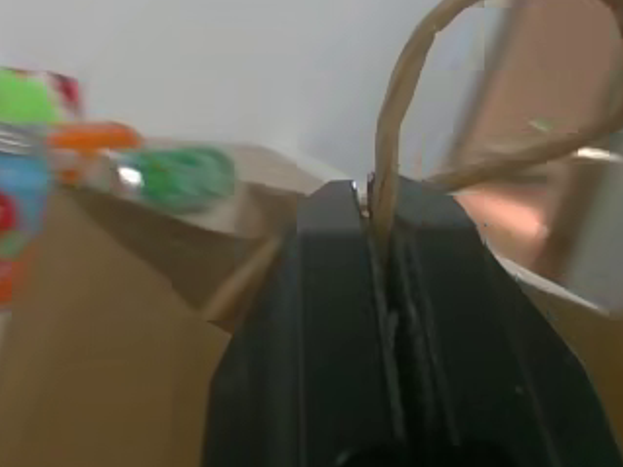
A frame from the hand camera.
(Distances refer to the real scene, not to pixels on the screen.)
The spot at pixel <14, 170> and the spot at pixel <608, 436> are three hundred sixty-five millimetres apart.
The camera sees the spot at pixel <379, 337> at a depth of sixty-six millimetres.
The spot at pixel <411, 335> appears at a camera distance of sixty-seven millimetres.
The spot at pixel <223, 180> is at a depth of six hundred sixty-four millimetres.
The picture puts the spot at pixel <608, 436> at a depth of sixty-two millimetres.
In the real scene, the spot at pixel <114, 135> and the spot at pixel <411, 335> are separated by five hundred ninety-one millimetres, point to point.
